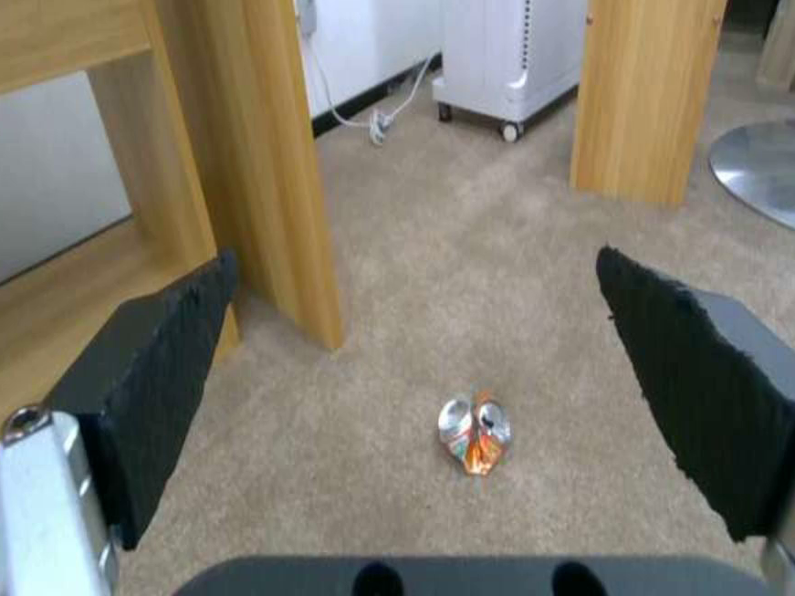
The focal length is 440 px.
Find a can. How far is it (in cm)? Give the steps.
Pixel: (474, 433)
Endpoints: (449, 454), (503, 406)
Size in the image = √((503 − 449)² + (454 − 406)²) = 72 px
Real size ≈ 9.0 cm
Distance = focal length × real size / size in the image = 440 × 9.0 / 72 = 55.0 cm
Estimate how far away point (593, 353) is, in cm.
68.6
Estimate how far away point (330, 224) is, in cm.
104.1
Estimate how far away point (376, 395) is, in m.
0.68
